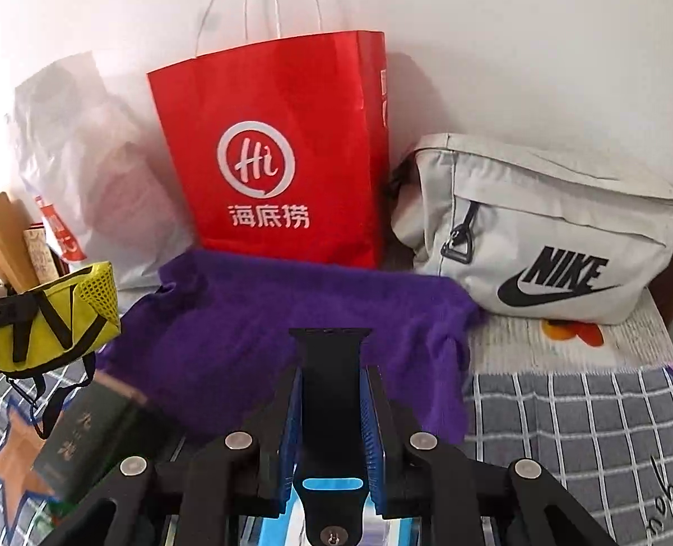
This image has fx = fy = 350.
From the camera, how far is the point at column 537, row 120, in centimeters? 34.2 centimeters.
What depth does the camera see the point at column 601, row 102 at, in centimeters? 29.8 centimeters.
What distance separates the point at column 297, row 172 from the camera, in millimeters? 326 millimeters.
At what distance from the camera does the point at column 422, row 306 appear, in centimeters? 34.1 centimeters.
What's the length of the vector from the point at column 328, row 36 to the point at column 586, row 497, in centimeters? 43.8 centimeters.
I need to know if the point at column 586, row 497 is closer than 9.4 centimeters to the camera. No.
